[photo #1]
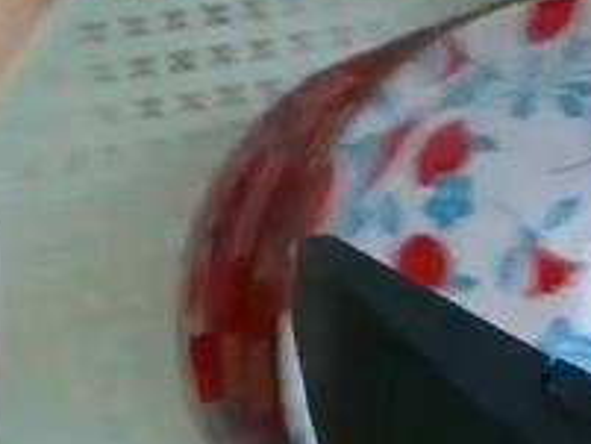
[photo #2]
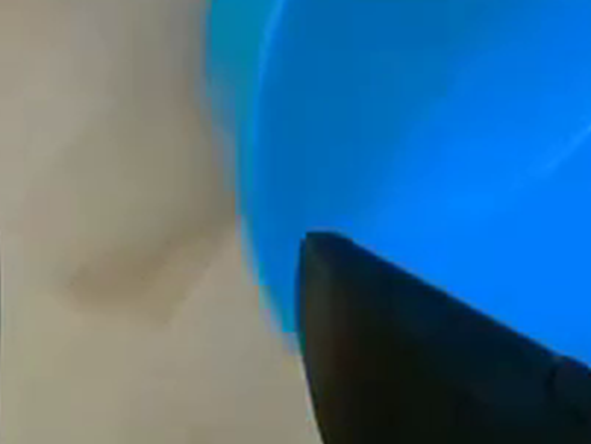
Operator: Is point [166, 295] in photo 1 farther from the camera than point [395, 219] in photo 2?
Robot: yes
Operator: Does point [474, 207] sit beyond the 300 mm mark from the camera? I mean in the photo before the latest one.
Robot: no
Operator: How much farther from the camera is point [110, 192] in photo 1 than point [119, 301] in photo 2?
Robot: 53 mm
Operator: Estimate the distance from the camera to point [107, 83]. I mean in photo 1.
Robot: 245 mm
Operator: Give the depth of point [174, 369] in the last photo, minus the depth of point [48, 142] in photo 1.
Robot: -33 mm
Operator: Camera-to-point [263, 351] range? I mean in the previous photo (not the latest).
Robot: 172 mm
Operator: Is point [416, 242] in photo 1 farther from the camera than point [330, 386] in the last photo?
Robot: yes
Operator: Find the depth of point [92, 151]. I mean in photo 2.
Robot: 172 mm
